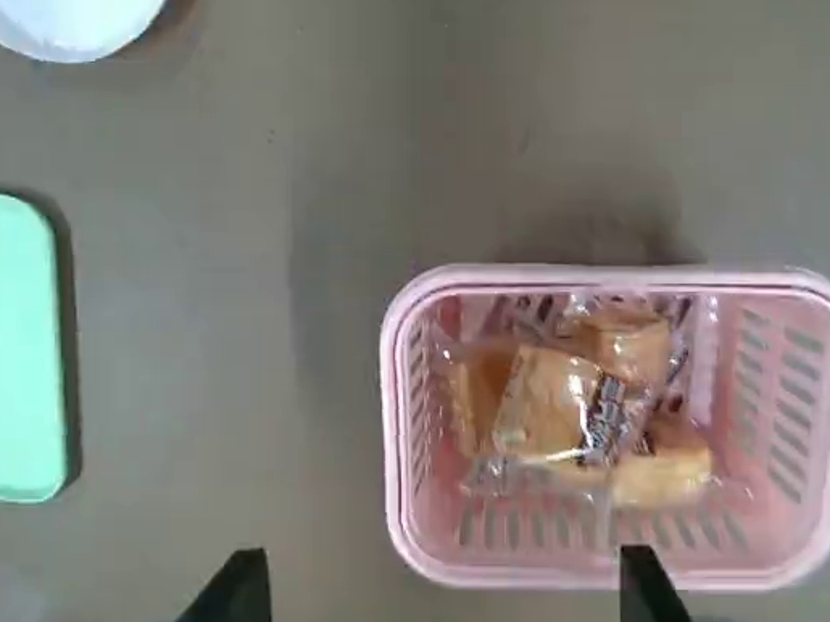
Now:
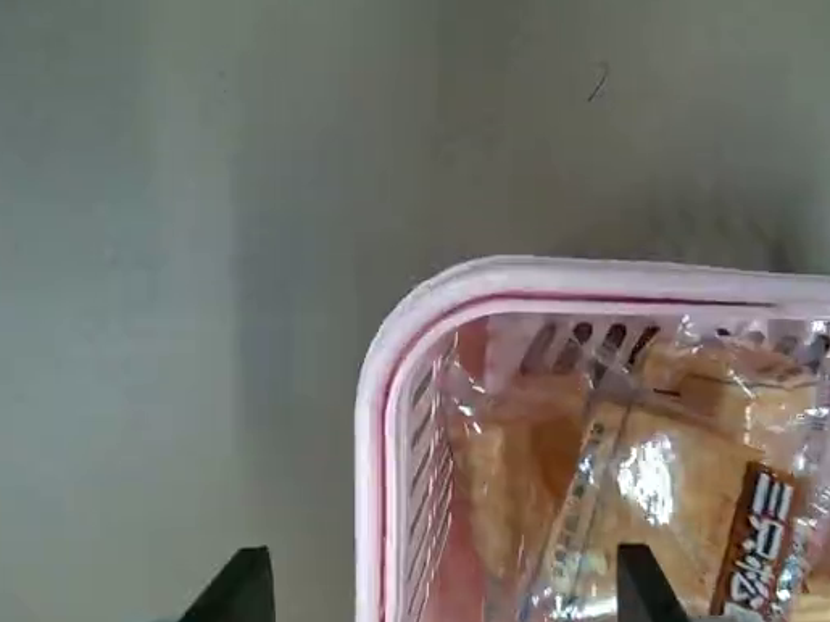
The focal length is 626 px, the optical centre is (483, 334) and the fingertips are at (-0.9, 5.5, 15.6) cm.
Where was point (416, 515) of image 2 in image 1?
[416, 412]
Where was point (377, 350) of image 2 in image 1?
[388, 316]
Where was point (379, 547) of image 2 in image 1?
[395, 426]
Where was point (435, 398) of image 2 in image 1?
[425, 346]
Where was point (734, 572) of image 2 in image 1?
[589, 431]
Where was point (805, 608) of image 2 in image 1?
[656, 465]
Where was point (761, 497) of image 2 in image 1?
[605, 390]
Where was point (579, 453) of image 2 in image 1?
[509, 375]
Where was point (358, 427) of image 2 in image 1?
[379, 359]
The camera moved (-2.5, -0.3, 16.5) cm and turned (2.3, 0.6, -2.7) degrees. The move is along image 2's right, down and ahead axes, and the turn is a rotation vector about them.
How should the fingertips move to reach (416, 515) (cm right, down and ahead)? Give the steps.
Same point in image 1: (416, 412)
Lens distortion: small
Without the rotation = (416, 412) rotated by (-2.3, -0.6, 2.7) degrees = (405, 434)
Parallax in y = 434 - 515 = -81 px
Pixels from centre = 434 - 334 = 100 px
Depth = (focal length × move down - pixels from centre × move ahead) / parallax = (626 × (-0.3) - 100 × 16.5) / (-81) = (-187.8 - 1650) / (-81) = -1837.8 / (-81) = 22.7 cm
Right of the camera = (x - centre x) × depth / focal length = (416 - 483) × 22.7 / 626 = -2.4 cm
Down from the camera = (y - centre y) × depth / focal length = (515 - 334) × 22.7 / 626 = 6.6 cm
Offset = (right, down, depth) - fingertips = (-2.4, 6.6, 22.7) - (-0.9, 5.5, 15.6) = (-1.5, 1.1, 7.1) cm
Between the fingers? no
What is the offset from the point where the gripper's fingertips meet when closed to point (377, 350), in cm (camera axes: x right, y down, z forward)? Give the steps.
Same point in image 1: (388, 316)
Lens distortion: small, but there's too little parallax to triangulate reliably
Depth by eye ≈ 17.5 cm
Right of the camera = (x - centre x) × depth / focal length = (377 - 483) × 17.5 / 626 = -3.0 cm
Down from the camera = (y - centre y) × depth / focal length = (350 - 334) × 17.5 / 626 = 0.4 cm
Offset = (right, down, depth) - fingertips = (-3.0, 0.4, 17.5) - (-0.9, 5.5, 15.6) = (-2.1, -5.1, 1.9) cm
Between the fingers? no
